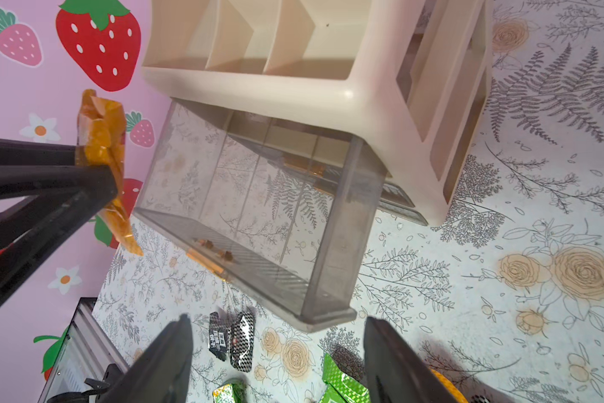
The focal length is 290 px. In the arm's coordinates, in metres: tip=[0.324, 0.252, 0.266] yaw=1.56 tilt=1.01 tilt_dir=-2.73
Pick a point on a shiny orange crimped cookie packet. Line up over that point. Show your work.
Shiny orange crimped cookie packet: at (100, 120)
Where the gripper would land: (415, 324)
Error right in the image ~ -0.075 m
Error up in the image ~ 0.087 m
Image right, in the arm's axes = (cos(yaw), sin(yaw)) = (cos(1.56), sin(1.56)) = (0.011, 1.000)
Image up, in the arm's axes = (-sin(yaw), cos(yaw)) = (-1.000, 0.011)
Move = error right * image right + error up * image up = -0.075 * (0.011, 1.000) + 0.087 * (-1.000, 0.011) = (-0.088, -0.074) m
New position = tip + move = (0.324, 0.252) + (-0.088, -0.074) = (0.236, 0.178) m
Length of the move = sqrt((-0.088)**2 + (-0.074)**2) = 0.115 m
Lined up to begin with (within 0.02 m)? 0.115 >= 0.02, so no
